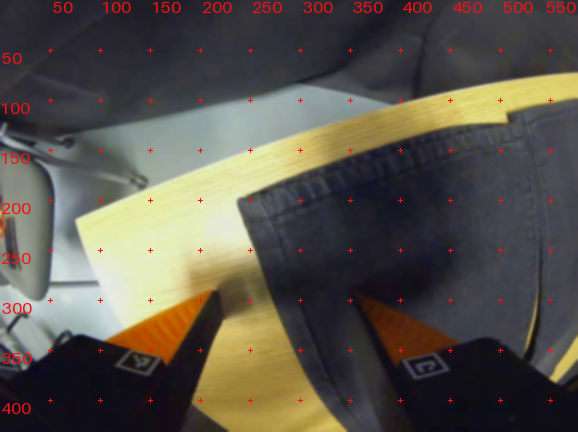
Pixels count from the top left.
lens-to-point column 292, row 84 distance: 34 inches
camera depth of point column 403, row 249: 6 inches
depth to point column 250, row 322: 6 inches
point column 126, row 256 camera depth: 6 inches
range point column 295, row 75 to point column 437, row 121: 29 inches
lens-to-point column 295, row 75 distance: 28 inches
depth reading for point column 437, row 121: 6 inches
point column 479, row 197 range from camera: 6 inches
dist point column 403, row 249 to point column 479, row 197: 3 inches
